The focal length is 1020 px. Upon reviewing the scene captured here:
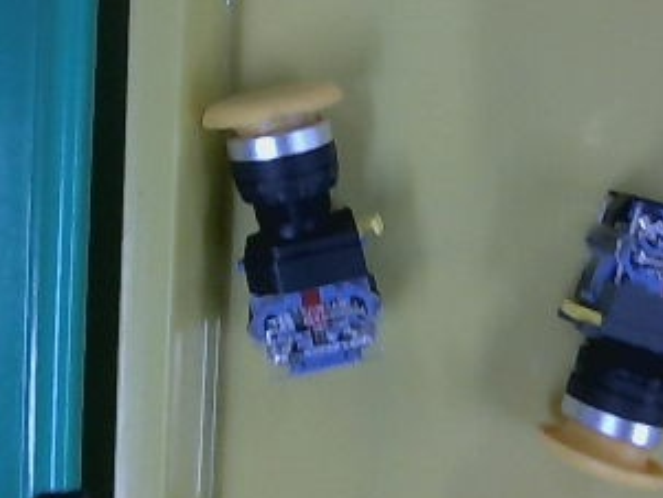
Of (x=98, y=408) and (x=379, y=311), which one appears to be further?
(x=98, y=408)

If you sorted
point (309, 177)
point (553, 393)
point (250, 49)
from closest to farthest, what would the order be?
point (309, 177), point (250, 49), point (553, 393)

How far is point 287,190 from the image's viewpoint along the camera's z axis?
270 millimetres

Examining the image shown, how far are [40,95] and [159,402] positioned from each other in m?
0.09

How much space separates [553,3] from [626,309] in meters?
0.09

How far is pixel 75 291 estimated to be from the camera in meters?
0.28

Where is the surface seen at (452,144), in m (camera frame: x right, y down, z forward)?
(0.036, -0.031, 0.300)

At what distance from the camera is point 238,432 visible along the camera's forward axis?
1.026 ft

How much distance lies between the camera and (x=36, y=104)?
288mm

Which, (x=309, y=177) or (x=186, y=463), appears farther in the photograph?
(x=186, y=463)

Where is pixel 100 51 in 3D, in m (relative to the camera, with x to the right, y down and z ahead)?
(-0.065, -0.055, 0.283)

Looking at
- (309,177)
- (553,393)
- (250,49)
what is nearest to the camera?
(309,177)

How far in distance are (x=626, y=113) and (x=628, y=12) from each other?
3.0 centimetres

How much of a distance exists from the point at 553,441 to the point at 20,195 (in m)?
0.17

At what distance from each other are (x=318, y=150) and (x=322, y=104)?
0.48 inches

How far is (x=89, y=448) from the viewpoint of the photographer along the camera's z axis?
306 mm

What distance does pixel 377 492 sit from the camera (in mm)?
319

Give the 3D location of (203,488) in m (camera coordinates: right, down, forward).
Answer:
(-0.038, 0.070, 0.312)

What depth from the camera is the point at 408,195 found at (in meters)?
0.30

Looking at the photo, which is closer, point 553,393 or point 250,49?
point 250,49

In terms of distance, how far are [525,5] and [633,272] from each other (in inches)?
3.20

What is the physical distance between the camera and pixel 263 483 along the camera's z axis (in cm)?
31.6

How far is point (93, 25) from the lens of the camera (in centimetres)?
26.8
